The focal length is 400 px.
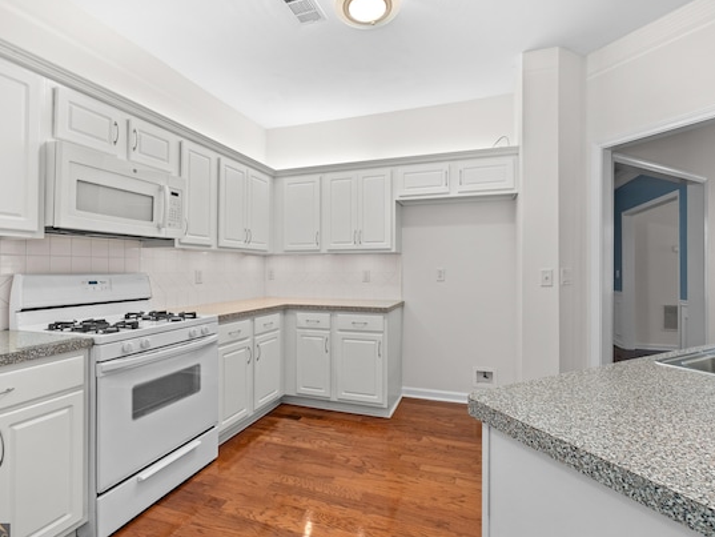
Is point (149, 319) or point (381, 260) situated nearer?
point (149, 319)

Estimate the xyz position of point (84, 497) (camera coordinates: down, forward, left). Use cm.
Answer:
(100, 171, 119)

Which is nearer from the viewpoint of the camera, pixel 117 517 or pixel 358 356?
pixel 117 517

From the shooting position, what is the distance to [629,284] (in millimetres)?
5597

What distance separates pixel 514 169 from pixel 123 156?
2770 mm

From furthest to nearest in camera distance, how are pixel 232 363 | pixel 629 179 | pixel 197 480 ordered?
pixel 629 179 > pixel 232 363 > pixel 197 480

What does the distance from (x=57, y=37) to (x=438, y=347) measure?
3528 millimetres

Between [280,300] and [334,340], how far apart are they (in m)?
0.81

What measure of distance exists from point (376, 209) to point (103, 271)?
2.15m

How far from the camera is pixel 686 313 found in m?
3.90

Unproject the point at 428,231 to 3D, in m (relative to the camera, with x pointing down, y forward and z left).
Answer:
(-0.35, 3.75, -0.66)

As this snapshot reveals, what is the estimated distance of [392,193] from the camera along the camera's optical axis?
3524mm

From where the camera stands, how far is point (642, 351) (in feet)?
18.2

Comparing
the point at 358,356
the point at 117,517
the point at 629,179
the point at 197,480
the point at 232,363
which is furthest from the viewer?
the point at 629,179

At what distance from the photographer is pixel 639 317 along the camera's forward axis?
18.7 ft

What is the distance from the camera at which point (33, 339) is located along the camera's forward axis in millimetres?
1689

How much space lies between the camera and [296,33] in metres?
2.60

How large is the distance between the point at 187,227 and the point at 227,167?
0.70 metres

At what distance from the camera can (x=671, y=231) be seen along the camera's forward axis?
5628mm

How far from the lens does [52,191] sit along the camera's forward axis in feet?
6.17

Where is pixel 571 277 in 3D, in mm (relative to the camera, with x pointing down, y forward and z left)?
(66, 2877, -1544)

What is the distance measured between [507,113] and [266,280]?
9.27 feet

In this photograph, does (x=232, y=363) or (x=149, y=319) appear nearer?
(x=149, y=319)
